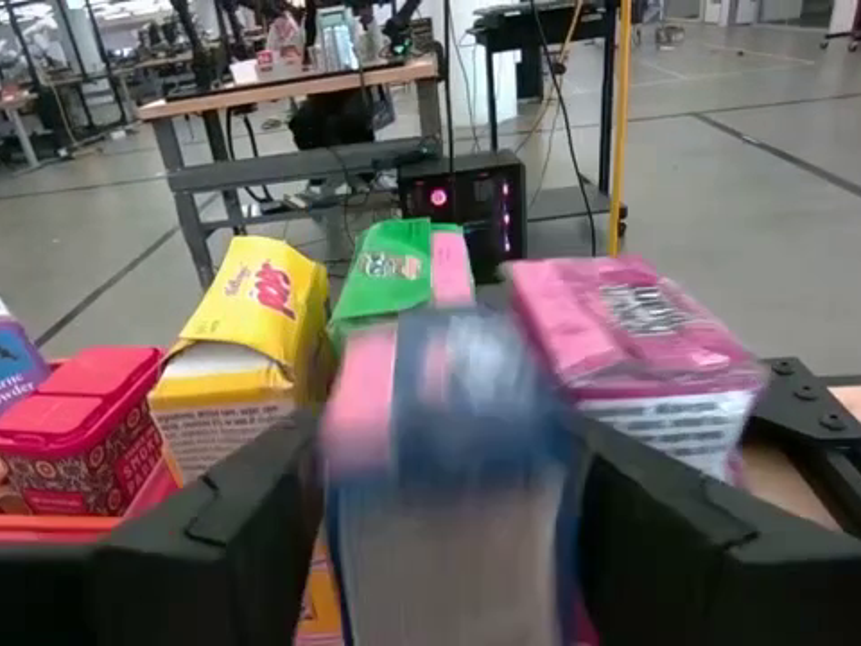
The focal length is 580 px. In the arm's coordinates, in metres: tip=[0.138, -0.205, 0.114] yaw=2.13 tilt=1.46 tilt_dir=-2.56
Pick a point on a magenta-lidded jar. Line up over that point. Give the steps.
Magenta-lidded jar: pixel (83, 431)
Going straight down, the gripper lands at: (428, 423)
Error right in the picture ≈ -0.121 m
Error up in the picture ≈ 0.074 m
Picture right, in the arm's axes = (cos(yaw), sin(yaw)) = (cos(2.13), sin(2.13)) = (-0.531, 0.848)
Picture up, in the arm's axes = (-sin(yaw), cos(yaw)) = (-0.848, -0.531)
Move = error right × picture right + error up × picture up = -0.121 × (-0.531, 0.848) + 0.074 × (-0.848, -0.531) = (0.001, -0.142) m
Goal = tip + move = (0.138, -0.205) + (0.001, -0.142) = (0.139, -0.347) m
Length of the move = √(0.001² + (-0.142)²) = 0.142 m
Already lined up (within 0.02 m)? 0.142 ≥ 0.02, so no
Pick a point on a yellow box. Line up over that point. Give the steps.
Yellow box: pixel (244, 341)
Going straight down, the gripper lands at: (428, 423)
Error right in the picture ≈ -0.042 m
Error up in the picture ≈ 0.035 m
Picture right, in the arm's axes = (cos(yaw), sin(yaw)) = (cos(2.13), sin(2.13)) = (-0.531, 0.848)
Picture up, in the arm's axes = (-sin(yaw), cos(yaw)) = (-0.848, -0.531)
Move = error right × picture right + error up × picture up = -0.042 × (-0.531, 0.848) + 0.035 × (-0.848, -0.531) = (-0.007, -0.054) m
Goal = tip + move = (0.138, -0.205) + (-0.007, -0.054) = (0.131, -0.259) m
Length of the move = √((-0.007)² + (-0.054)²) = 0.054 m
Already lined up (within 0.02 m)? 0.054 ≥ 0.02, so no
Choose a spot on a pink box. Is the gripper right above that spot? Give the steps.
Pink box: pixel (630, 350)
Going straight down, the gripper lands at: (428, 423)
Error right in the picture ≈ 0.047 m
Error up in the picture ≈ 0.025 m
Picture right, in the arm's axes = (cos(yaw), sin(yaw)) = (cos(2.13), sin(2.13)) = (-0.531, 0.848)
Picture up, in the arm's axes = (-sin(yaw), cos(yaw)) = (-0.848, -0.531)
Move = error right × picture right + error up × picture up = 0.047 × (-0.531, 0.848) + 0.025 × (-0.848, -0.531) = (-0.046, 0.027) m
Goal = tip + move = (0.138, -0.205) + (-0.046, 0.027) = (0.092, -0.178) m
Length of the move = √((-0.046)² + 0.027²) = 0.053 m
Lined up (within 0.02 m)? 0.053 ≥ 0.02, so no
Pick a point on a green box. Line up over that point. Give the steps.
Green box: pixel (397, 270)
Going straight down, the gripper lands at: (428, 423)
Error right in the picture ≈ -0.003 m
Error up in the picture ≈ 0.083 m
Picture right, in the arm's axes = (cos(yaw), sin(yaw)) = (cos(2.13), sin(2.13)) = (-0.531, 0.848)
Picture up, in the arm's axes = (-sin(yaw), cos(yaw)) = (-0.848, -0.531)
Move = error right × picture right + error up × picture up = -0.003 × (-0.531, 0.848) + 0.083 × (-0.848, -0.531) = (-0.069, -0.047) m
Goal = tip + move = (0.138, -0.205) + (-0.069, -0.047) = (0.069, -0.252) m
Length of the move = √((-0.069)² + (-0.047)²) = 0.083 m
Already lined up (within 0.02 m)? 0.083 ≥ 0.02, so no
